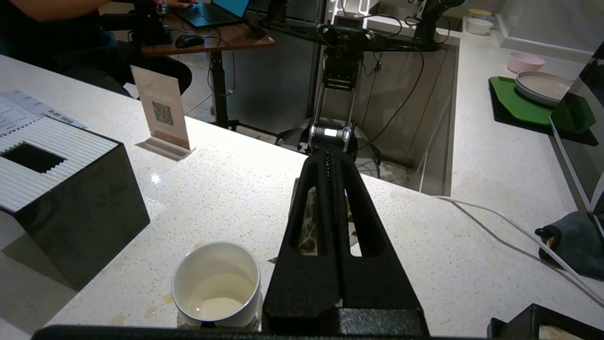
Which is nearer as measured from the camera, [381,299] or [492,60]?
[381,299]

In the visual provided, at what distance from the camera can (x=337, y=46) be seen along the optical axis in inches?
48.83

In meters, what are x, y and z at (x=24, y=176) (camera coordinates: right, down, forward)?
(-0.307, 0.007, 0.332)

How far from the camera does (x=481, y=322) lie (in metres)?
0.40

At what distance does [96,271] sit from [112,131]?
13.85 inches

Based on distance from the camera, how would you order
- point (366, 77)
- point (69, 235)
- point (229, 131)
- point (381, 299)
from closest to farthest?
point (381, 299) → point (69, 235) → point (229, 131) → point (366, 77)

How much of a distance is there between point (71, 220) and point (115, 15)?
1.11 m

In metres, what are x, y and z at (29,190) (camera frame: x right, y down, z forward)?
(-0.290, 0.021, 0.319)

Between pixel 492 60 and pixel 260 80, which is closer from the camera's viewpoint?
pixel 492 60

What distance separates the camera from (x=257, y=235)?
1.564ft

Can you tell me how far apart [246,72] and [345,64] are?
73.3 cm

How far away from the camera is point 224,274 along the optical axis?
1.202ft

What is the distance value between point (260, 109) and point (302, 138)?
1.433 feet

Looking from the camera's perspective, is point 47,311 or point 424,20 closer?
point 47,311

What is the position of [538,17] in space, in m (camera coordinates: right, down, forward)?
(0.944, -0.616, 1.228)

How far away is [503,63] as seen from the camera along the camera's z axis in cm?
114.9

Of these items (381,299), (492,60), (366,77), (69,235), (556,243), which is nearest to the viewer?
(381,299)

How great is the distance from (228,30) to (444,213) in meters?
1.20

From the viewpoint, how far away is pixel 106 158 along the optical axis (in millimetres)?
371

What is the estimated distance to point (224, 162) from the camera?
0.60m

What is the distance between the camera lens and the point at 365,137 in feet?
5.64

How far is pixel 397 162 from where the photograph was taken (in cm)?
183.6

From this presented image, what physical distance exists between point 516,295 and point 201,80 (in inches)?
103.36
